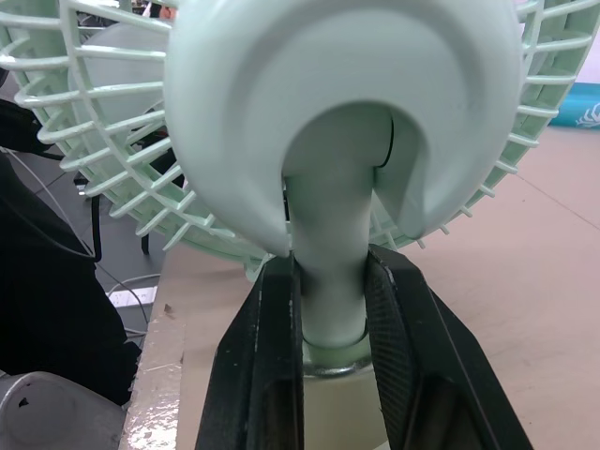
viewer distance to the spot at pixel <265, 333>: 6.4 cm
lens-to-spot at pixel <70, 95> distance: 7.5 cm
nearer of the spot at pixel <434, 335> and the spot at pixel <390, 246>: The spot at pixel <434, 335>
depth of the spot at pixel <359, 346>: 10.2 cm
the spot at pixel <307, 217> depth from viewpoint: 7.4 cm
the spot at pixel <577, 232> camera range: 33.0 cm
